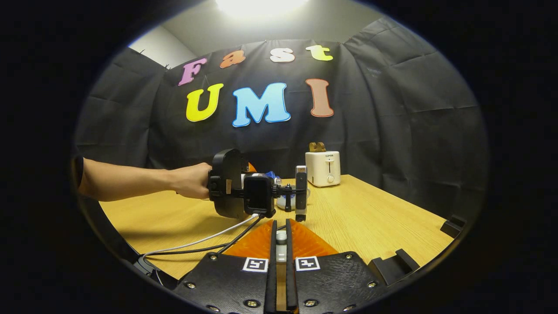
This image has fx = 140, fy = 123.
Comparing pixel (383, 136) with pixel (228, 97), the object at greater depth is pixel (228, 97).
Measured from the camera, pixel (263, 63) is 77.3cm away.
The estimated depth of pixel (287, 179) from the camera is 77.3cm.
